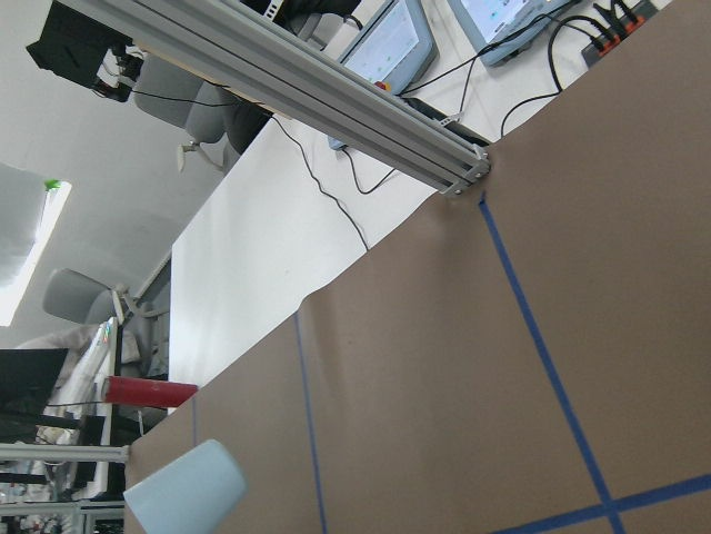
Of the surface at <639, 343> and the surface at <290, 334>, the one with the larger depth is the surface at <290, 334>.
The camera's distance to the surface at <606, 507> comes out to 0.438 metres.
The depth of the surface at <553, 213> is 0.542 metres.
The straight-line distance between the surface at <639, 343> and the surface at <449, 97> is 0.550 metres.
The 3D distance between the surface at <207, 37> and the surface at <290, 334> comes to 0.551 metres.
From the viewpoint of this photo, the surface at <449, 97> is 0.863 metres away.
